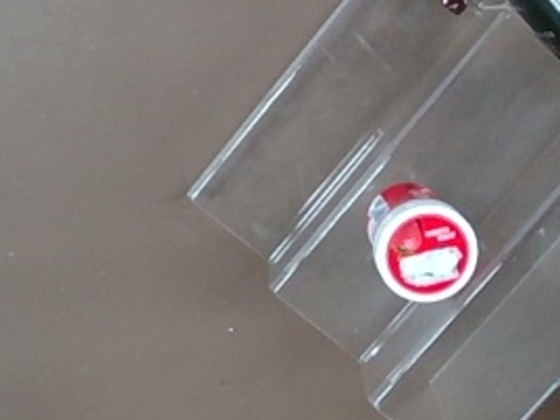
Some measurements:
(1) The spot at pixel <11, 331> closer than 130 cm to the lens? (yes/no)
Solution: Yes.
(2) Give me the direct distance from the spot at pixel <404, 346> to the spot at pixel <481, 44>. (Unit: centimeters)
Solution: 22.2 cm.
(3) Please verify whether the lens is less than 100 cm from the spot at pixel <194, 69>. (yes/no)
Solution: Yes.
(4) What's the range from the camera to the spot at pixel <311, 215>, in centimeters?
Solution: 60.7 cm.
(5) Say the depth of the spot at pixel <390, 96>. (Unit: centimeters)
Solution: 59.4 cm.
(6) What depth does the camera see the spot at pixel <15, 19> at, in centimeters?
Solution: 59.1 cm.
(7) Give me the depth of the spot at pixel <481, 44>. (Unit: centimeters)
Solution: 58.0 cm.
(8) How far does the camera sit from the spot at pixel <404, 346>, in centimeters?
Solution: 52.5 cm.
